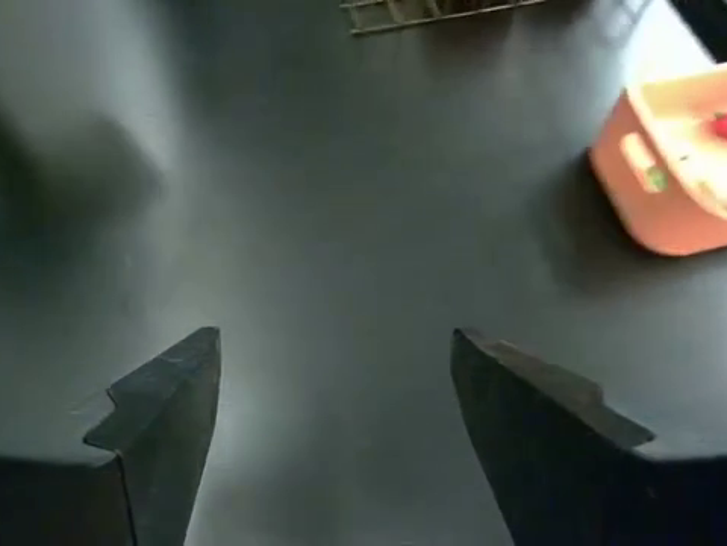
The orange basket at [714, 152]: nearer than 30 in to the end effector's fingertips? Write 1 for yes and 0 for no. 1
